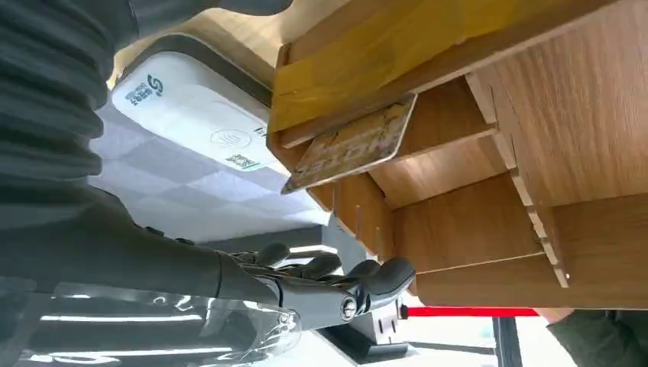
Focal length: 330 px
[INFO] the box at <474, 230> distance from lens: 0.209 m
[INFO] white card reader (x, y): <190, 115>
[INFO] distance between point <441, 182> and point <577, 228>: 0.084 m
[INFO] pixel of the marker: Not in view
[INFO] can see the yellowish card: Yes
